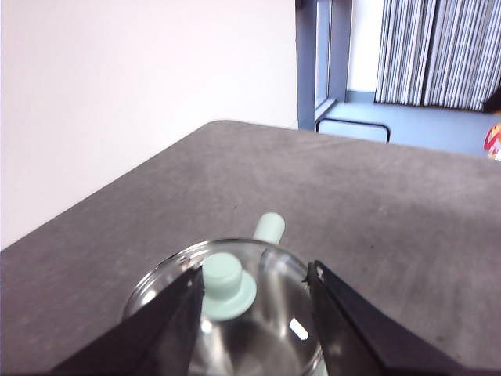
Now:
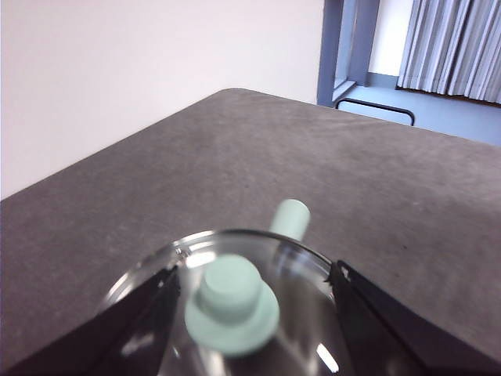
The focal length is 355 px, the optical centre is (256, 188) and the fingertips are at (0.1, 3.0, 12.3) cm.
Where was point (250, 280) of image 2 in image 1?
[234, 267]
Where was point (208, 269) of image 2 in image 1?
[204, 261]
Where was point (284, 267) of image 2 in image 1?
[265, 265]
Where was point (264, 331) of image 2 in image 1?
[245, 303]
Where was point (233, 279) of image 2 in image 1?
[221, 267]
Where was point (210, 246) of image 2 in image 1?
[206, 252]
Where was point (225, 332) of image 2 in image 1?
[218, 305]
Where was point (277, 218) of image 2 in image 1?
[259, 229]
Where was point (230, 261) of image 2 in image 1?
[219, 255]
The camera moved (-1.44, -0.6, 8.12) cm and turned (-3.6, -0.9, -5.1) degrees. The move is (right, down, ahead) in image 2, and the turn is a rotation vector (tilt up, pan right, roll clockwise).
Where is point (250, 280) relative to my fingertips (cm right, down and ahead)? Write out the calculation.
Same point in image 1: (234, 267)
Lens distortion: small
Corrected for the turn = (234, 267) rotated by (3.6, 0.9, 5.1) degrees = (234, 242)
Parallax in y = 242 - 280 = -38 px
Pixels from centre = 242 - 188 = 54 px
Depth = (focal length * move down - pixels from centre * move ahead) / parallax = (355 * (-0.6) - 54 * 8.12) / (-38) = (-213 - 438.48) / (-38) = -651.48 / (-38) = 17.1 cm
Right of the camera = (x - centre x) * depth / focal length = (250 - 256) * 17.1 / 355 = -0.3 cm
Down from the camera = (y - centre y) * depth / focal length = (280 - 188) * 17.1 / 355 = 4.4 cm
From the fingertips = (right, down, depth) - fingertips = (-0.3, 4.4, 17.1) - (0.1, 3.0, 12.3) = (-0.4, 1.4, 4.8) cm
Would the fingertips close on that exact spot? no
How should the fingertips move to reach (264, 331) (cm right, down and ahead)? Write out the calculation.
Same point in image 1: (245, 303)
Lens distortion: small
Corrected for the turn = (245, 303) rotated by (3.6, 0.9, 5.1) degrees = (242, 278)
Parallax in y = 278 - 331 = -53 px
Pixels from centre = 278 - 188 = 90 px
Depth = (focal length * move down - pixels from centre * move ahead) / parallax = (355 * (-0.6) - 90 * 8.12) / (-53) = (-213 - 730.8) / (-53) = -943.8 / (-53) = 17.8 cm
Right of the camera = (x - centre x) * depth / focal length = (264 - 256) * 17.8 / 355 = 0.4 cm
Down from the camera = (y - centre y) * depth / focal length = (331 - 188) * 17.8 / 355 = 7.2 cm
From the fingertips = (right, down, depth) - fingertips = (0.4, 7.2, 17.8) - (0.1, 3.0, 12.3) = (0.3, 4.2, 5.5) cm
Would the fingertips close on that exact spot? no
